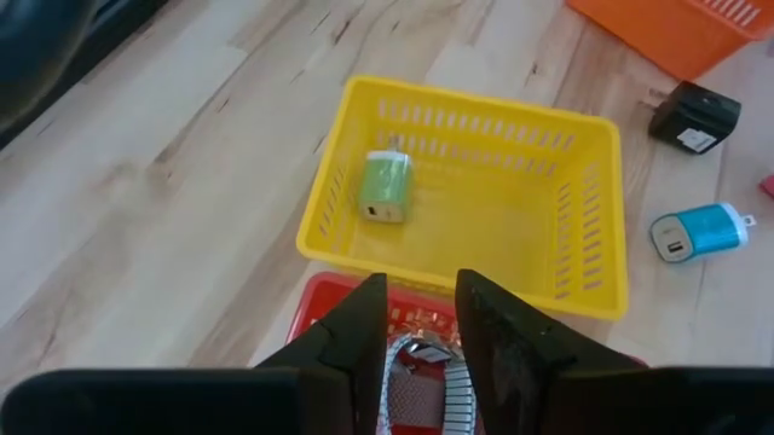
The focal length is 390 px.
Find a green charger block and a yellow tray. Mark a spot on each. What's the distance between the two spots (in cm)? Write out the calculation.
Green charger block: pixel (386, 187), depth ~ 22.3 cm
Yellow tray: pixel (590, 218), depth ~ 21.0 cm
Offset in the image plane ~ 11.1 cm
Depth offset = 22.3 - 21.0 = 1.3 cm
Distance = sqrt(offset in the image plane**2 + depth offset**2) = sqrt(11.1**2 + 1.3**2) = 11.2 cm
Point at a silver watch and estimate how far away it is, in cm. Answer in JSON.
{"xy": [416, 370], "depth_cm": 19.7}
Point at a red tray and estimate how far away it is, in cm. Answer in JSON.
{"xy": [323, 294], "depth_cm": 17.5}
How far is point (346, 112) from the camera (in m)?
0.214
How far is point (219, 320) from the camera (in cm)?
22.0
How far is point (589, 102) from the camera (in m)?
0.295
